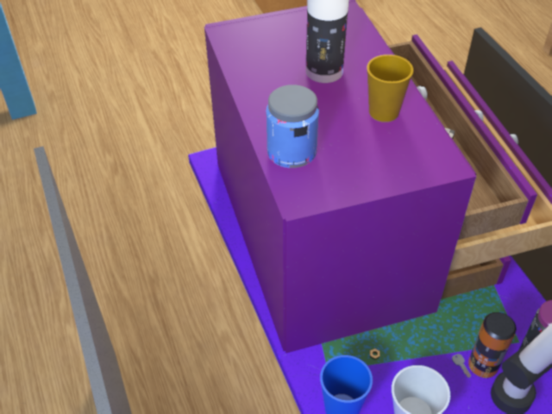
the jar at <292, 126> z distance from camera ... 100 centimeters.
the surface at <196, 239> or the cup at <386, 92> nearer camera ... The cup at <386, 92>.
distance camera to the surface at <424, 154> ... 108 centimeters.
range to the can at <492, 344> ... 115 centimeters.
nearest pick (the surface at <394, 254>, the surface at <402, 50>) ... The surface at <394, 254>.
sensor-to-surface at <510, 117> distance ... 165 centimeters.
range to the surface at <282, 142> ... 103 centimeters.
